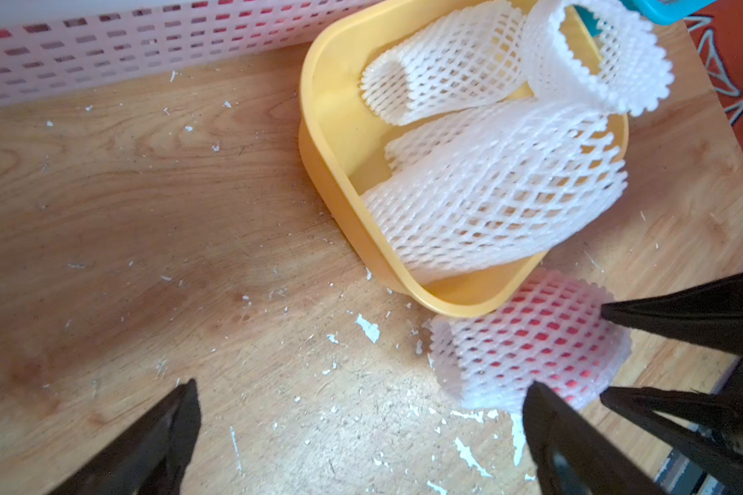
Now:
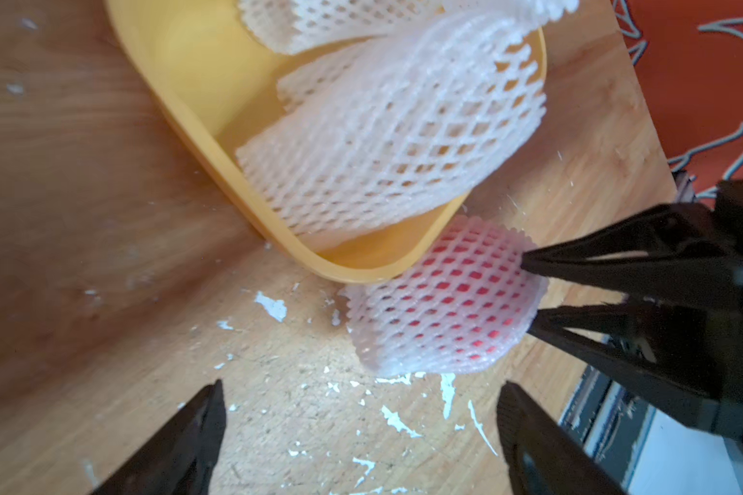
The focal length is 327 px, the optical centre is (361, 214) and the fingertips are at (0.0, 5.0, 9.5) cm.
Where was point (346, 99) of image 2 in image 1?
[449, 166]
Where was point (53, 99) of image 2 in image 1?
[236, 155]
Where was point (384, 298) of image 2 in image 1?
[468, 338]
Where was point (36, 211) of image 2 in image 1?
[219, 234]
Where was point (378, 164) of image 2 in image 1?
[475, 219]
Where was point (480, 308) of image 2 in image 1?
[558, 357]
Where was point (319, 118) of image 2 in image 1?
[426, 179]
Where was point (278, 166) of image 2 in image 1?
[390, 213]
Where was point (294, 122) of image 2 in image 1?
[405, 180]
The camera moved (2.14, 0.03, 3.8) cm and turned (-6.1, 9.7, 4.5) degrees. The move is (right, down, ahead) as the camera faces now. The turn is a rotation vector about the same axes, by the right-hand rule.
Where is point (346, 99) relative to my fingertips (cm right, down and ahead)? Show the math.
In image 1: (449, 166)
Lens distortion: small
With the camera's turn undone = (449, 166) rotated by (6.1, -9.7, -4.5) degrees = (388, 127)
Disparity in x = 388 - 346 = 42 px
Pixels from centre = 388 - 361 = 27 px
Depth = (focal length * move right - pixels from centre * move ahead) / disparity = (327 * 2.14 - 27 * 3.8) / 42 = (699.78 - 102.6) / 42 = 597.18 / 42 = 14.2 cm
Right of the camera ≈ -0.7 cm
Down from the camera ≈ -4.7 cm
Offset = (right, down, depth) - fingertips = (-0.7, -4.7, 14.2) - (0.0, 5.0, 9.5) = (-0.7, -9.7, 4.7) cm
Is that point where the fingertips would close? no
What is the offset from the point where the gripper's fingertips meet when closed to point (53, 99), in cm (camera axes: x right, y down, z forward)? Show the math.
In image 1: (236, 155)
Lens distortion: small
With the camera's turn undone = (236, 155) rotated by (6.1, -9.7, -4.5) degrees = (157, 125)
Disparity in x = 157 - 53 = 104 px
Pixels from centre = 157 - 361 = -204 px
Depth = (focal length * move right - pixels from centre * move ahead) / disparity = (327 * 2.14 - (-204) * 3.8) / 104 = (699.78 - (-775.2)) / 104 = 1474.98 / 104 = 14.2 cm
Right of the camera ≈ -13.4 cm
Down from the camera ≈ -4.7 cm
Offset = (right, down, depth) - fingertips = (-13.4, -4.7, 14.2) - (0.0, 5.0, 9.5) = (-13.4, -9.7, 4.7) cm
Is that point where the fingertips would close? no
